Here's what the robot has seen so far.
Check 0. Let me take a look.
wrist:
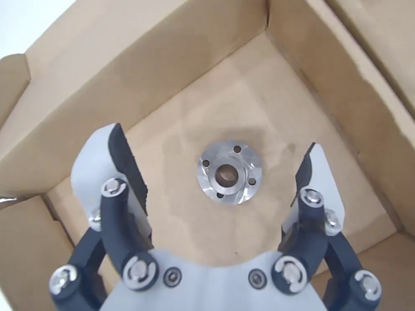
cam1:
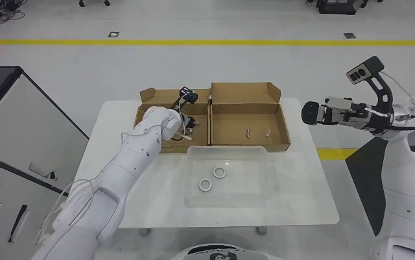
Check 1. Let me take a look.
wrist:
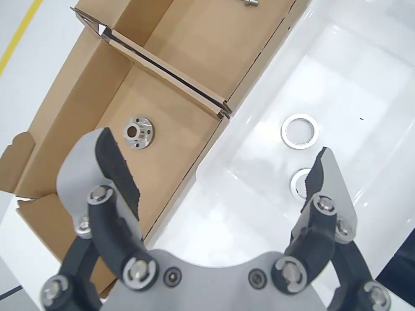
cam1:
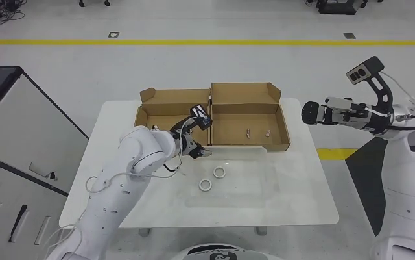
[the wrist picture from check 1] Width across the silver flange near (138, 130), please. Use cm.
4.8
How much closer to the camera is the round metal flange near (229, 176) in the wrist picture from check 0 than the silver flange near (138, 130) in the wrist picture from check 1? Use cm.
15.7
